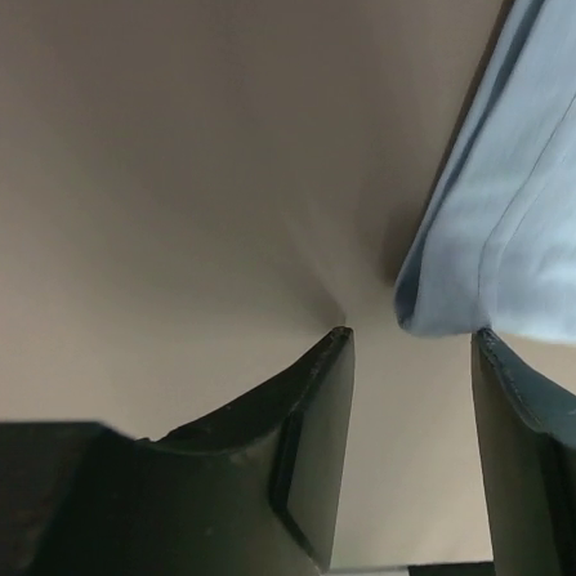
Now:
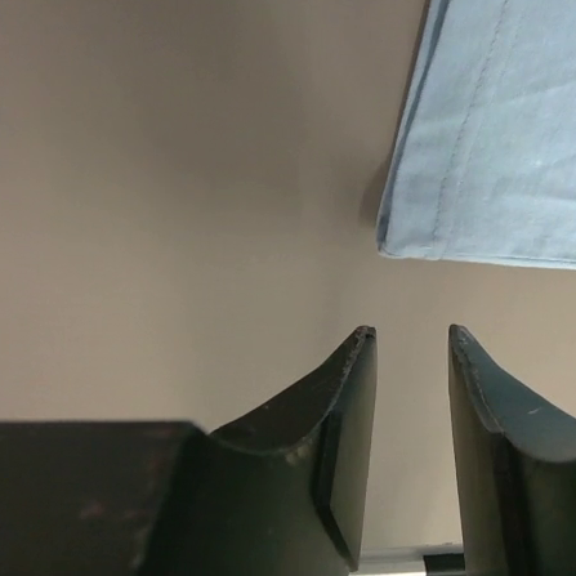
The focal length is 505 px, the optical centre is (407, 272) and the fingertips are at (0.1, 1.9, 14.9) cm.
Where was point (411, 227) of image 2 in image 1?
[442, 299]
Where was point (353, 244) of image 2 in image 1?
[366, 306]
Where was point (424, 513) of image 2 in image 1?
[417, 535]
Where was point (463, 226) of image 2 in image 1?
[503, 298]
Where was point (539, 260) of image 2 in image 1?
out of view
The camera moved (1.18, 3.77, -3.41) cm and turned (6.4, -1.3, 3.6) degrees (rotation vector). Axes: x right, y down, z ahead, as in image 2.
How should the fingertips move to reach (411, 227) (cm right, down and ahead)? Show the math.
In image 1: (442, 299)
Lens distortion: small
With the camera's turn undone = (442, 299) rotated by (-6.4, 1.3, -3.6) degrees = (457, 354)
Disparity in y = 354 - 227 = 127 px
Pixels from centre = 354 - 272 = 82 px
Depth = (focal length * move down - pixels from centre * move ahead) / disparity = (505 * 3.77 - 82 * (-3.41)) / 127 = (1903.85 - (-279.62)) / 127 = 2183.47 / 127 = 17.2 cm
Right of the camera = (x - centre x) * depth / focal length = (411 - 407) * 17.2 / 505 = 0.1 cm
Down from the camera = (y - centre y) * depth / focal length = (227 - 272) * 17.2 / 505 = -1.5 cm
From the fingertips = (right, down, depth) - fingertips = (0.1, -1.5, 17.2) - (0.1, 1.9, 14.9) = (0.0, -3.4, 2.3) cm
If I closed now, would that point be between the fingertips? no
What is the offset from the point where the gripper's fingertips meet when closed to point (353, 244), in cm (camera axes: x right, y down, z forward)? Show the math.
In image 1: (366, 306)
Lens distortion: small
With the camera's turn undone = (366, 306) rotated by (-6.4, 1.3, -3.6) degrees = (381, 365)
Disparity in y = 365 - 244 = 121 px
Pixels from centre = 365 - 272 = 93 px
Depth = (focal length * move down - pixels from centre * move ahead) / disparity = (505 * 3.77 - 93 * (-3.41)) / 121 = (1903.85 - (-317.13)) / 121 = 2220.98 / 121 = 18.4 cm
Right of the camera = (x - centre x) * depth / focal length = (353 - 407) * 18.4 / 505 = -2.0 cm
Down from the camera = (y - centre y) * depth / focal length = (244 - 272) * 18.4 / 505 = -1.0 cm
From the fingertips = (right, down, depth) - fingertips = (-2.0, -1.0, 18.4) - (0.1, 1.9, 14.9) = (-2.1, -2.9, 3.5) cm
If I closed now, would that point be between the fingertips? no
